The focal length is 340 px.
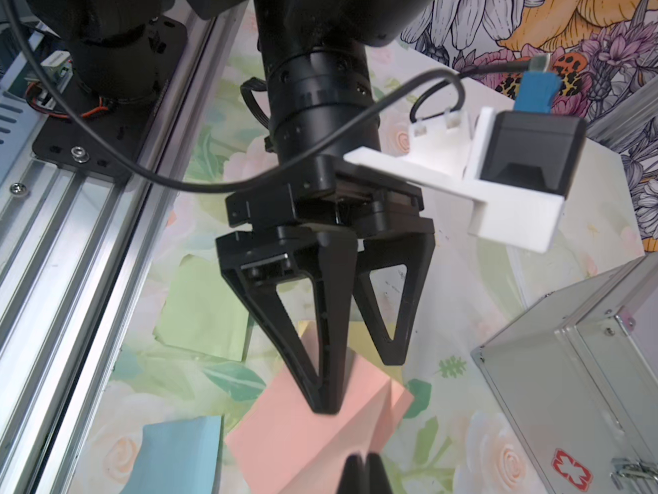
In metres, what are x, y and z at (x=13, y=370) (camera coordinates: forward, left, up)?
(0.256, 0.221, -0.082)

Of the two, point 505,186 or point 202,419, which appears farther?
point 202,419

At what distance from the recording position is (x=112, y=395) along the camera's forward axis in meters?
0.26

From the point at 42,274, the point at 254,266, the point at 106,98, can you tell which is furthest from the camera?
the point at 106,98

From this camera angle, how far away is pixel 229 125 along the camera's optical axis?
1.277ft

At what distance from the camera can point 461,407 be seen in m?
0.33

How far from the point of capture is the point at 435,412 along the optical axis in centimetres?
32.1

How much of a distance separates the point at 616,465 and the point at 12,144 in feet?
1.86

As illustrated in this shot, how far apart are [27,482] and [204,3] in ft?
0.98

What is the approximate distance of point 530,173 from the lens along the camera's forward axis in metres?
0.12

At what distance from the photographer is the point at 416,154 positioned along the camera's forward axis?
5.99 inches

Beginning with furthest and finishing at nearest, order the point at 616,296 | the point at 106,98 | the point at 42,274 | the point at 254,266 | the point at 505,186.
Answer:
the point at 106,98 > the point at 42,274 > the point at 616,296 > the point at 254,266 > the point at 505,186

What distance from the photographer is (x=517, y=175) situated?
4.78 inches

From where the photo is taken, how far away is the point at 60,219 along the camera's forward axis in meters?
0.30

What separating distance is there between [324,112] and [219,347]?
211mm

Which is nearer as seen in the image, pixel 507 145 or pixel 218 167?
pixel 507 145

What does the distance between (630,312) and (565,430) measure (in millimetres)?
129

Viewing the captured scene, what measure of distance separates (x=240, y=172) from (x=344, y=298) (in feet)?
0.87

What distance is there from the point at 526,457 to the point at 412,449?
0.14m

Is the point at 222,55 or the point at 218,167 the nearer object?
the point at 218,167

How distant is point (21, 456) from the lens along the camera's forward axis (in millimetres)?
237

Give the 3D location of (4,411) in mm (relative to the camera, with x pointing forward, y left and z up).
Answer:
(245, 220, -106)

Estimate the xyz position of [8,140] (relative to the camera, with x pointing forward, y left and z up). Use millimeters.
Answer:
(317, 264, 81)
